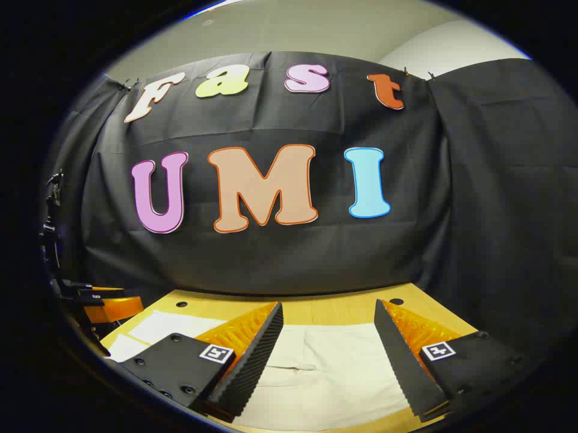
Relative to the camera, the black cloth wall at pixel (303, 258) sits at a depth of 63.9 cm.
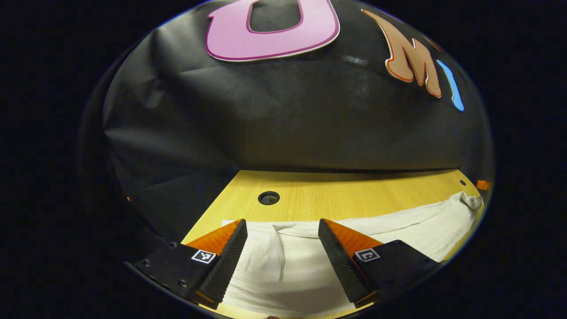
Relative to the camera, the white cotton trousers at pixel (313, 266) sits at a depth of 16.2 cm.
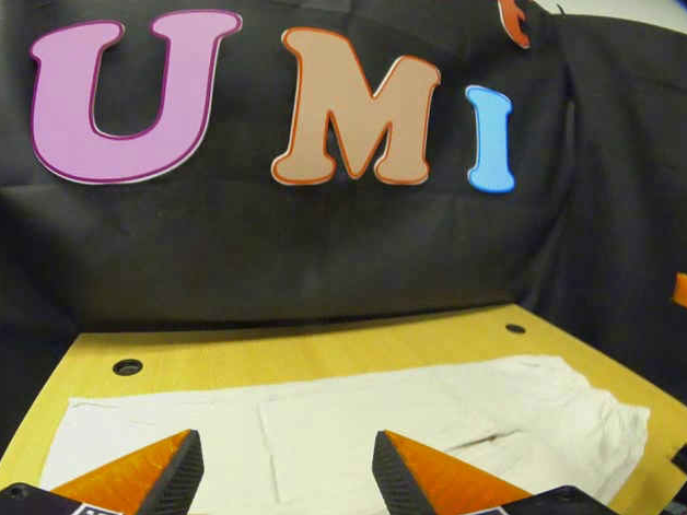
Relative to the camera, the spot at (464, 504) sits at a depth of 8.0 cm.
